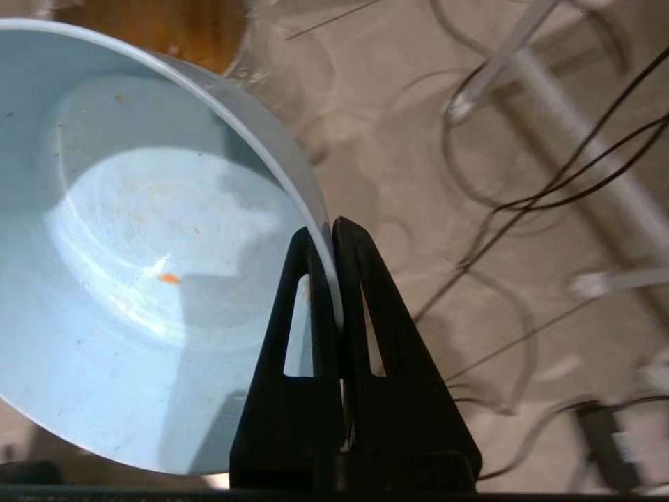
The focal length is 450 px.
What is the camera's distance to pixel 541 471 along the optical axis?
0.666 meters

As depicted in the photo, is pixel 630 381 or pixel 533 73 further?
pixel 630 381

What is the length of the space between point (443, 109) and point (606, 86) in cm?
29.1

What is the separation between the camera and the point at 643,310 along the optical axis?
0.741 m

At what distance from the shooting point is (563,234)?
0.736 meters

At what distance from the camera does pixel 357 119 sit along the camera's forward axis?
2.403 feet

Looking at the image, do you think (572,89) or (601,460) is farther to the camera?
(572,89)

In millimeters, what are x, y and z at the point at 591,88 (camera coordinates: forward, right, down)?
(795, 433, -276)

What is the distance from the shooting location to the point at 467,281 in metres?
0.698

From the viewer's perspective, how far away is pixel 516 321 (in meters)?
0.699

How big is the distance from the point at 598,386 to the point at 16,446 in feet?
2.789

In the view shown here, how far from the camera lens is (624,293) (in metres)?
0.743

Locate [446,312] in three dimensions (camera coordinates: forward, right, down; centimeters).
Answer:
(68.4, 16.4, 9.1)

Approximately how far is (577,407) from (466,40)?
614 millimetres

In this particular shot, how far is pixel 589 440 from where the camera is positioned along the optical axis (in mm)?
663

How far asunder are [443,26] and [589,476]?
2.438ft

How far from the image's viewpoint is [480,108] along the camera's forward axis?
0.757m

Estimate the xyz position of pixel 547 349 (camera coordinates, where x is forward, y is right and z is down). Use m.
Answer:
(0.700, 0.318, 0.149)

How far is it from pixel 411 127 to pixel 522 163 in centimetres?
18.5

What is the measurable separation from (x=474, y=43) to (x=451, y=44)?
0.135ft

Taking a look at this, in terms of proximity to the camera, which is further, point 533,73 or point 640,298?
point 640,298
